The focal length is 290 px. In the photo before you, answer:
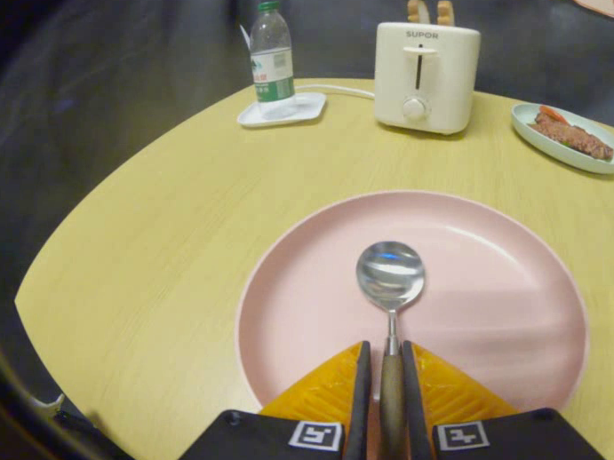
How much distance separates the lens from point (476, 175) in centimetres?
26.1

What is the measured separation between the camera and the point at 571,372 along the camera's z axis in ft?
0.29

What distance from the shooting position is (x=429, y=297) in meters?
0.17

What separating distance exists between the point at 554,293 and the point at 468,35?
0.31m

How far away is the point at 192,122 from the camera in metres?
0.54

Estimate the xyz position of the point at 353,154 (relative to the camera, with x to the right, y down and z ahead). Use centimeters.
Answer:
(5.0, -9.9, 32.3)

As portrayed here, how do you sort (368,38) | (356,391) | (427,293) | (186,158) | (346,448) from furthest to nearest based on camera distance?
(368,38)
(186,158)
(427,293)
(356,391)
(346,448)

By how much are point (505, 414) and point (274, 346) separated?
13.0cm

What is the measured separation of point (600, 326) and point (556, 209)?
14.5 centimetres

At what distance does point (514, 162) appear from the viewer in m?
0.27

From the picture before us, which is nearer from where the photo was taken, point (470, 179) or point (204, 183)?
point (470, 179)

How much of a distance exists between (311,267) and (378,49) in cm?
30.3

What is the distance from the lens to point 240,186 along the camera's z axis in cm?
31.7

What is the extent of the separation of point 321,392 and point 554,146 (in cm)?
37.6

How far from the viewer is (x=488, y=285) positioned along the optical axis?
0.533 feet

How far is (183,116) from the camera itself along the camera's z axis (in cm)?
81.2

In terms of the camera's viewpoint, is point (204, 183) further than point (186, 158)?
No

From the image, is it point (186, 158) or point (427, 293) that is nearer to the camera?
point (427, 293)

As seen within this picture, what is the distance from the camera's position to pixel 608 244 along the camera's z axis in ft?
0.52

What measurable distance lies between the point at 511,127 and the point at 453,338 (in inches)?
15.22

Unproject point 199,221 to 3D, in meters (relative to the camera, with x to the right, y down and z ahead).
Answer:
(-0.113, -0.010, 0.288)

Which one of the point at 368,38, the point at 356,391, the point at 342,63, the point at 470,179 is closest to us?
the point at 356,391

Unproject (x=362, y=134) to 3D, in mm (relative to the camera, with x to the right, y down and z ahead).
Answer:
(67, -144, 360)
